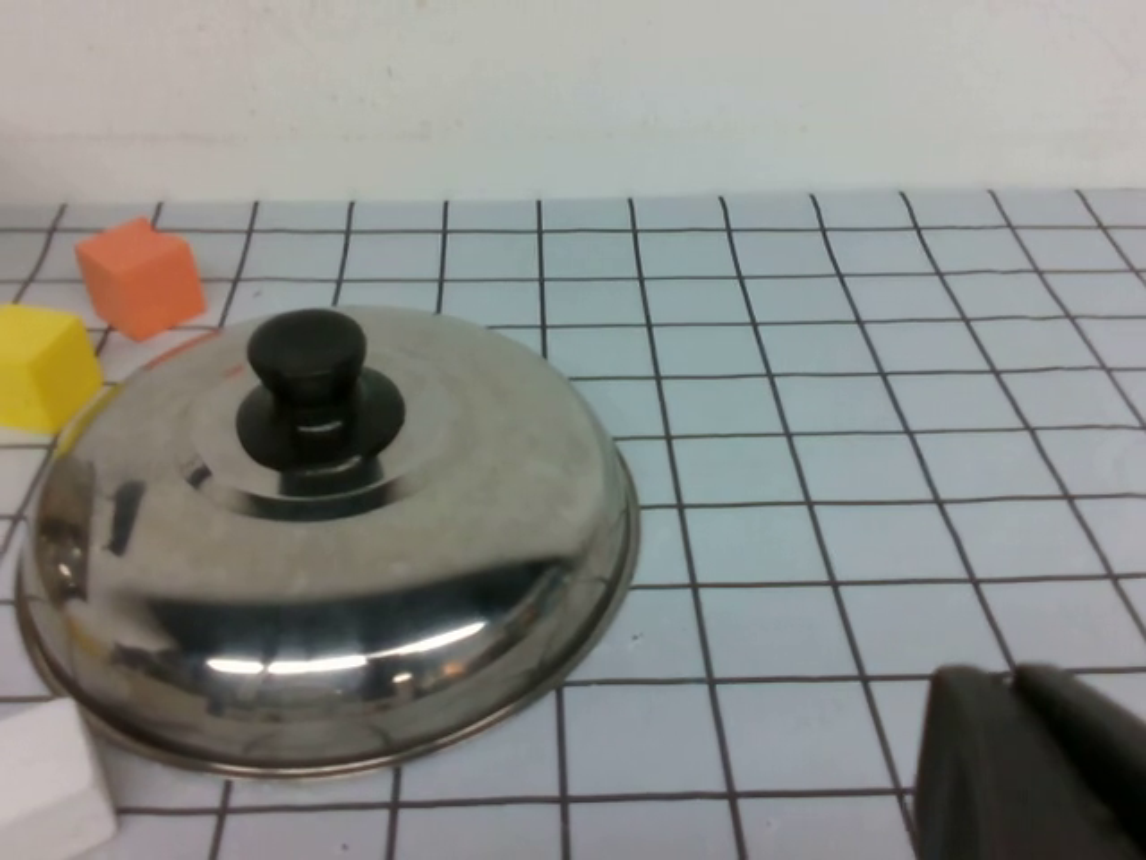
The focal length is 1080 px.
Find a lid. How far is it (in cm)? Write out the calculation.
Position in the image: (450, 520)
Endpoints: (328, 310), (328, 773)
Size in pixels = 773 − 310 = 463 px
Actual size ≈ 14.8 cm
Depth = focal length × actual size ÷ size in pixels = 1080 × 14.8 ÷ 463 = 34.5 cm
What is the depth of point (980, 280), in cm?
54.3
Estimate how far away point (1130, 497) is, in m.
0.434
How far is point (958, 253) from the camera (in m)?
0.559
